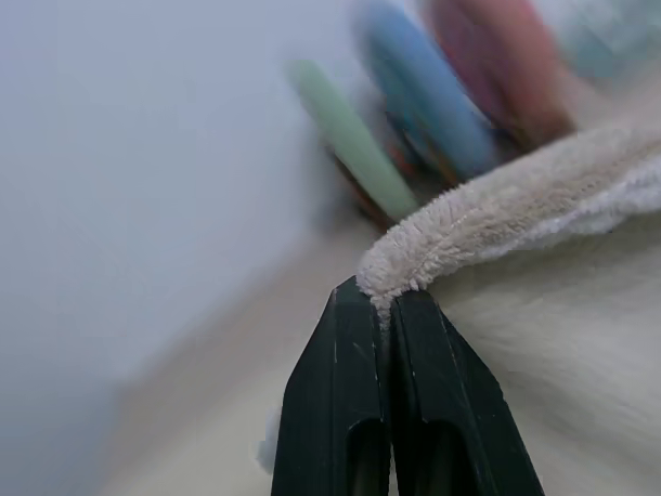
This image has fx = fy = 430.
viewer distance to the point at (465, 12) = 34.2cm.
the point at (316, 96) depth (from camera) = 33.5cm.
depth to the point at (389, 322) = 8.2cm.
